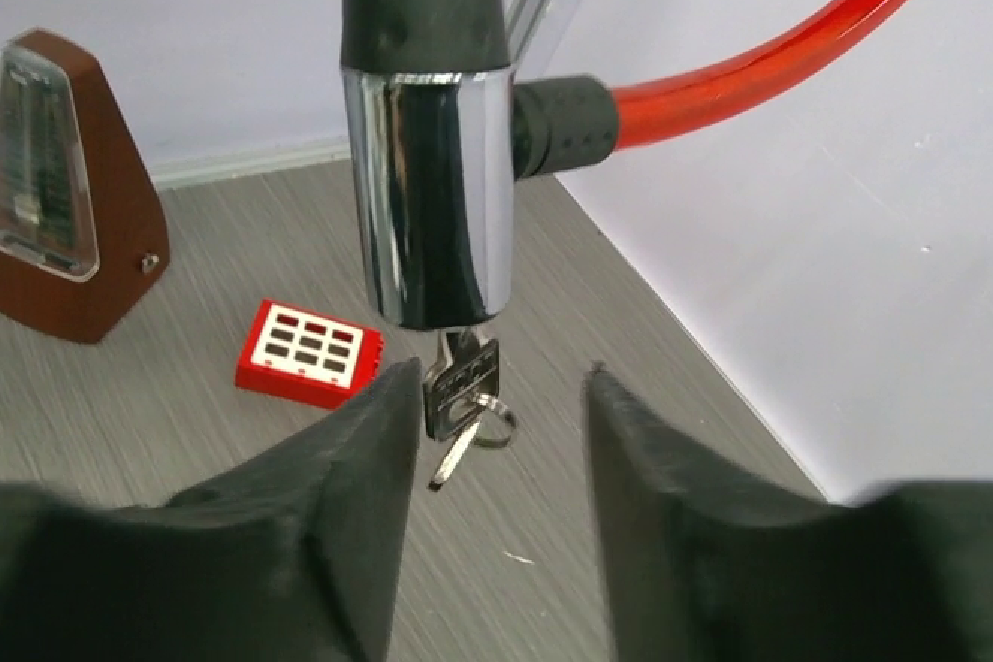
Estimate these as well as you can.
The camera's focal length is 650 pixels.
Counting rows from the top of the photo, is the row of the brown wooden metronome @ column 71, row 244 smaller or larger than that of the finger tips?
smaller
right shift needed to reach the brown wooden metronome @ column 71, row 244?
no
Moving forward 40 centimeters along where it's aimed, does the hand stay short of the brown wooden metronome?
no
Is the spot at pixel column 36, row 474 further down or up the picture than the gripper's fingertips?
down
